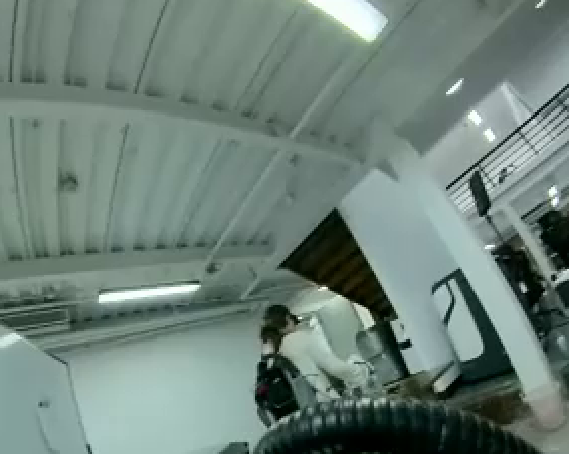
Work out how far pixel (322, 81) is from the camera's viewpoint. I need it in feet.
~7.3 ft

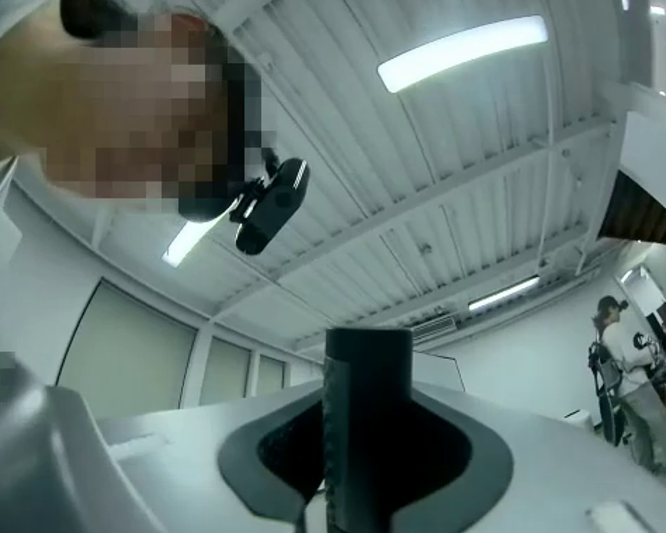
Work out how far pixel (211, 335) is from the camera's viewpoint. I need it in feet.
~10.2 ft

